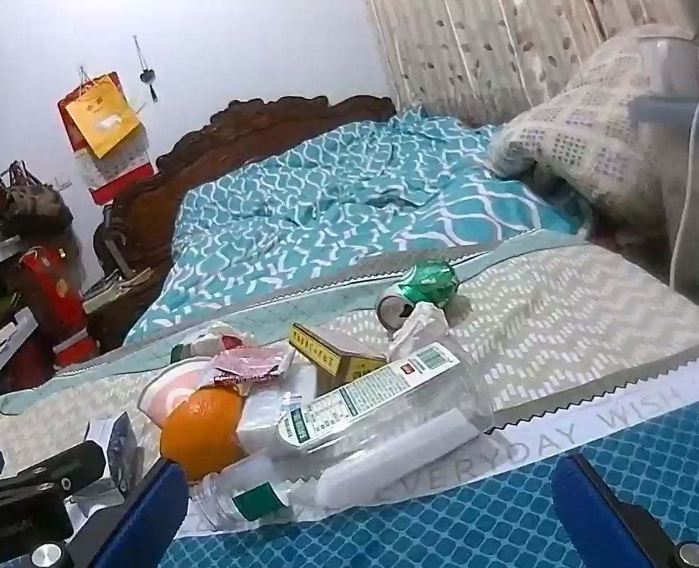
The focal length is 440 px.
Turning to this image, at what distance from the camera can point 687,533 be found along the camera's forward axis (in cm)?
14.9

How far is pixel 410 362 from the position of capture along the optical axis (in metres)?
0.276

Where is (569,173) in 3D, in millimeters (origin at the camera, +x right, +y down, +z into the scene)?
(347, -187, 634)

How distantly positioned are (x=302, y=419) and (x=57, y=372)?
2.067 m

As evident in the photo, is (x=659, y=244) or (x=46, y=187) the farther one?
(x=46, y=187)

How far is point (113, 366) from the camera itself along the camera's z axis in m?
0.649

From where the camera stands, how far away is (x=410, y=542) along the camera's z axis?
0.217m

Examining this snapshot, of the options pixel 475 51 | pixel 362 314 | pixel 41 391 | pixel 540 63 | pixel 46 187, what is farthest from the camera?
pixel 46 187

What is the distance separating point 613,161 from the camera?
57.8 centimetres

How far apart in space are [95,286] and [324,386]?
205.9cm

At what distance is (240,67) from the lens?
7.094ft

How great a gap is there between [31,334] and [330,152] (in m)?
1.683

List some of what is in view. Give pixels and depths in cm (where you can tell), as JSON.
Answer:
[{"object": "bottle", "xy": [370, 427]}, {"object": "orange", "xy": [200, 433], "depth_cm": 32.5}]

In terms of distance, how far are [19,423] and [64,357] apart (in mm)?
1441

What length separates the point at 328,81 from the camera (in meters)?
2.322

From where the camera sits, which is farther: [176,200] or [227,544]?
[176,200]

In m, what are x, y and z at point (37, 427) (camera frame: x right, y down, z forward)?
(-0.488, 0.202, 0.534)

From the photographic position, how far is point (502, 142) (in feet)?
2.560
